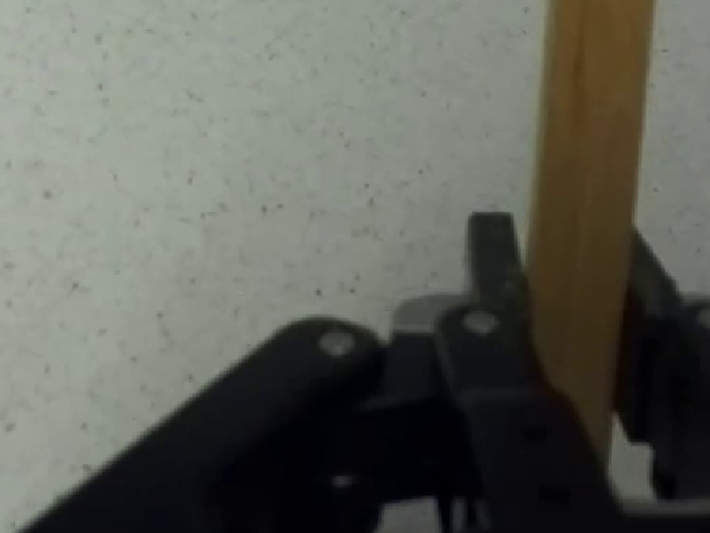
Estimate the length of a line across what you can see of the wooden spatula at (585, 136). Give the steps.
Physical size ~ 1.4 cm
Opposite edges: (538, 132), (641, 141)
Size in pixels = sqrt((641 - 538)**2 + (141 - 132)**2) = 103 px
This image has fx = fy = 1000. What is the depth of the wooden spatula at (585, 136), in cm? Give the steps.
Distance = focal length * physical size / size in pixels = 1000 * 1.4 / 103 = 13.6 cm
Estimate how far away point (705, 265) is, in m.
0.353
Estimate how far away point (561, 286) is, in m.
0.137
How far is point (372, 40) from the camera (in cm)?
32.5
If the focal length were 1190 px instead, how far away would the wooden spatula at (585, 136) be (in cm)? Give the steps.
Distance = focal length * physical size / size in pixels = 1190 * 1.4 / 103 = 16.2 cm
